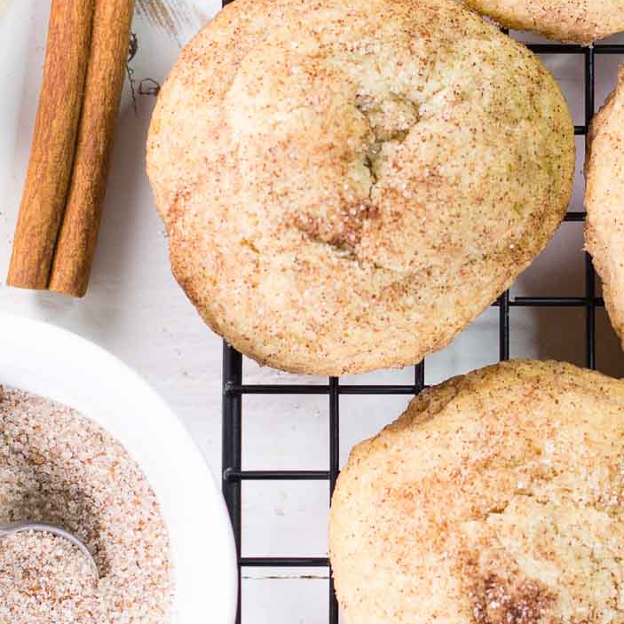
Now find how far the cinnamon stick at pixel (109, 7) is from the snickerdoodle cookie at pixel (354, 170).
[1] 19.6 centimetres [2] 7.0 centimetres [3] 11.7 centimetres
2
